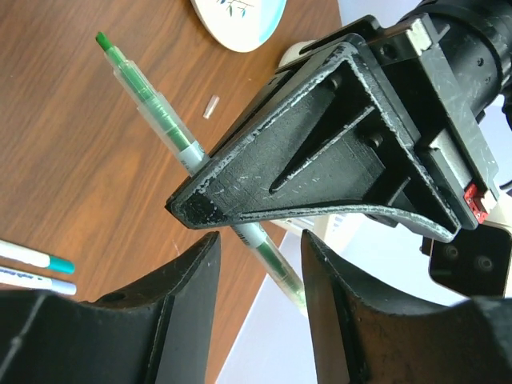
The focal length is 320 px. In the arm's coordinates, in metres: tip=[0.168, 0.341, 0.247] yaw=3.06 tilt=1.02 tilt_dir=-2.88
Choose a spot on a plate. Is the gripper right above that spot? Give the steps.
Plate: at (241, 24)
Where the gripper would land: (24, 133)
Offset right in the picture ≈ 0.284 m
Offset up in the picture ≈ 0.059 m
Picture right, in the arm's axes = (cos(yaw), sin(yaw)) = (cos(3.06), sin(3.06)) = (-0.997, 0.082)
Picture up, in the arm's axes = (-sin(yaw), cos(yaw)) = (-0.082, -0.997)
Move = offset right × picture right + offset up × picture up = 0.284 × (-0.997, 0.082) + 0.059 × (-0.082, -0.997) = (-0.288, -0.036) m
Target = tip + move = (0.168, 0.341) + (-0.288, -0.036) = (-0.120, 0.305) m
Length of the move = √((-0.288)² + (-0.036)²) = 0.290 m
Lined up (within 0.02 m)? 0.290 ≥ 0.02, so no
